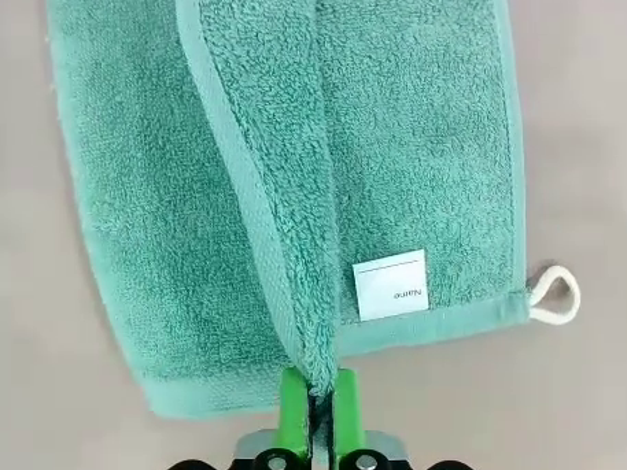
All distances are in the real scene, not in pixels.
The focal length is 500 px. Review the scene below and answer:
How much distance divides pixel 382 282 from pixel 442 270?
0.092ft

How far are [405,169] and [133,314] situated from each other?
13.4cm

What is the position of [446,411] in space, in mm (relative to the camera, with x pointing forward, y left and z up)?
(241, -70, -92)

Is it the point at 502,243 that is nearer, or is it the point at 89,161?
the point at 89,161

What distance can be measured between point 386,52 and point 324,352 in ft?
0.39

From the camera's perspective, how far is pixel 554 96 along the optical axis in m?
0.20

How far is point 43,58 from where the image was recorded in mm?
176

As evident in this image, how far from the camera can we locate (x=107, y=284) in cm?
20.5

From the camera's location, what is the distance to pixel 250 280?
20.7 cm

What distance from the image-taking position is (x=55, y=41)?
0.17m

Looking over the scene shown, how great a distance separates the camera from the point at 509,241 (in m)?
0.21

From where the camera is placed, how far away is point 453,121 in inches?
7.76

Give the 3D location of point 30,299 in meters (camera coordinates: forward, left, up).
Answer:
(0.205, 0.133, -0.028)

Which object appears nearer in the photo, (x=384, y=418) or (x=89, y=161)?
(x=89, y=161)

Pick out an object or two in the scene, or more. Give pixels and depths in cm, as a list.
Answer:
- small white fabric label [390,285]: 21.4 cm

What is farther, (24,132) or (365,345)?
(365,345)

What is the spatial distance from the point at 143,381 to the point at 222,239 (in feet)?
0.27

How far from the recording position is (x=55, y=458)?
232mm
